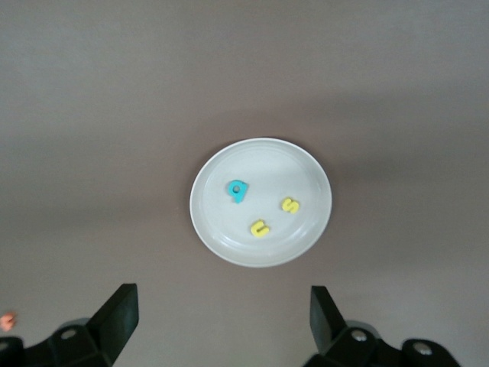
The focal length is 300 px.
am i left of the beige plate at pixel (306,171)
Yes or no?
yes
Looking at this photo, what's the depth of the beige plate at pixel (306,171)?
approx. 41.1cm
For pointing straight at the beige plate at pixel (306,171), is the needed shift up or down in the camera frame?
up
